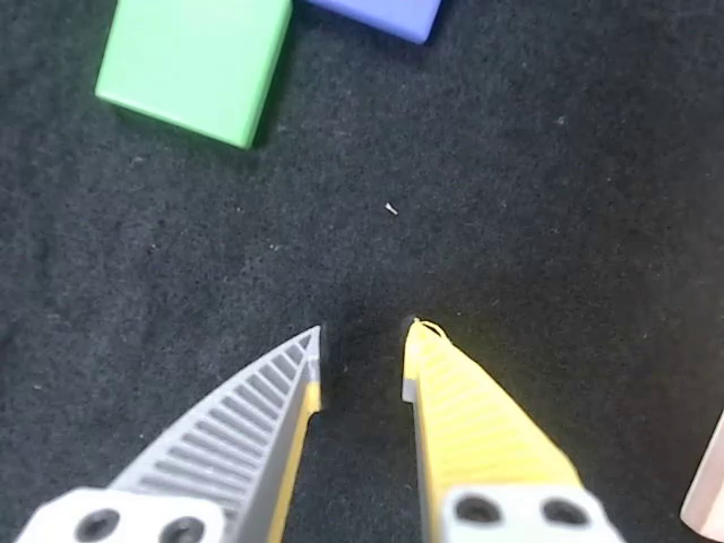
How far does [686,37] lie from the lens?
0.436 ft

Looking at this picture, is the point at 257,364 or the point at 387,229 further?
the point at 387,229

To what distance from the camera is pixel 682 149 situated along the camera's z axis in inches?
5.34

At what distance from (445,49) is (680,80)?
2.47 inches

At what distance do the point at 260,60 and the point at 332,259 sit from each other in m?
0.050

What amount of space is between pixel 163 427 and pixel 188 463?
0.056 m

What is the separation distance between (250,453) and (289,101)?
83 mm

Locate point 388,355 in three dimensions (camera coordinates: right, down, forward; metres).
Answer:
(0.010, 0.024, 0.137)

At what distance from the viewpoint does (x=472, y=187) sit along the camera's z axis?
133mm

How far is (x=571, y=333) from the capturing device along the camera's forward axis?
13.9 cm

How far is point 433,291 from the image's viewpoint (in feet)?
0.444

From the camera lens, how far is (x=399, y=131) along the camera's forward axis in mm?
131

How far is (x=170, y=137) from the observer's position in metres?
0.127

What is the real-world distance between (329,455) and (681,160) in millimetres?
122

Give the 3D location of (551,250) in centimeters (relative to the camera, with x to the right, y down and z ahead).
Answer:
(5.3, -0.4, 13.6)

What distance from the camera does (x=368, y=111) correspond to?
0.130 meters

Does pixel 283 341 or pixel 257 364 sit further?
pixel 283 341

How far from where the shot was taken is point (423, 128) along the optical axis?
13.1 centimetres

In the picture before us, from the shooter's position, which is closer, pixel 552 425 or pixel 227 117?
pixel 227 117

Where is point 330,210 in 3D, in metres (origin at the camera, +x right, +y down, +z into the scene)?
(-0.005, -0.014, 0.131)

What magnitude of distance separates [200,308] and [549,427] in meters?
0.099
